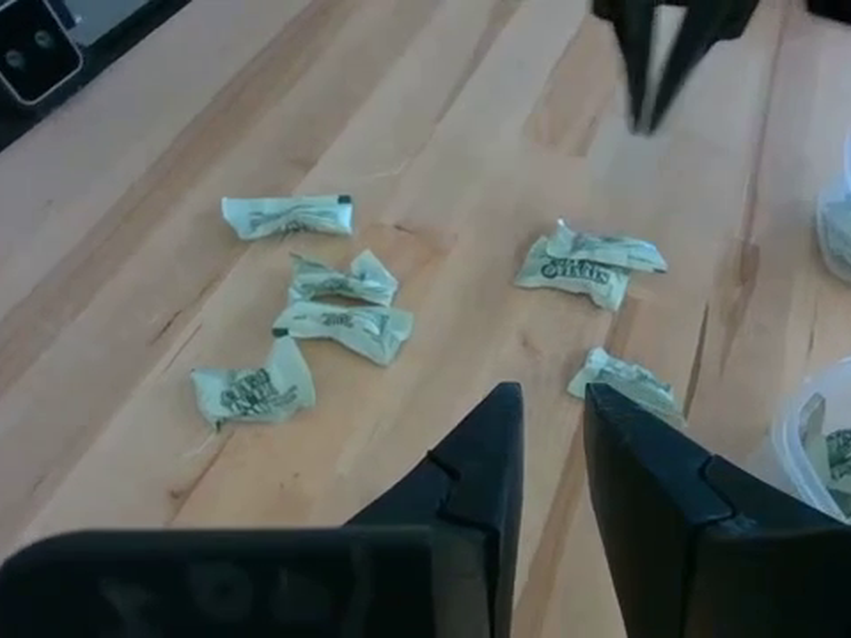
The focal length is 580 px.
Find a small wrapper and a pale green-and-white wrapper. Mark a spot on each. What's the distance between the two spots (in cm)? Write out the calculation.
Small wrapper: at (369, 328), depth ≈ 25.4 cm
Pale green-and-white wrapper: at (263, 392), depth ≈ 23.5 cm
Offset in the image plane ≈ 4.6 cm
Depth offset = 25.4 - 23.5 = 1.9 cm
Straight-line distance = √(offset in the image plane² + depth offset²) = √(4.6² + 1.9²) = 5.0 cm
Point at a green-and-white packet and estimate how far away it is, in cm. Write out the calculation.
Position in the image: (366, 284)
Opposite edges: (293, 275), (394, 278)
Size in pixels = √((394 - 293)² + (278 - 275)²) = 101 px
Real size ≈ 4.5 cm
Depth = focal length × real size / size in pixels = 580 × 4.5 / 101 = 25.8 cm
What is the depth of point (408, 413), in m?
0.247
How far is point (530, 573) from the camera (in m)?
0.221
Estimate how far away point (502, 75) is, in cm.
36.8
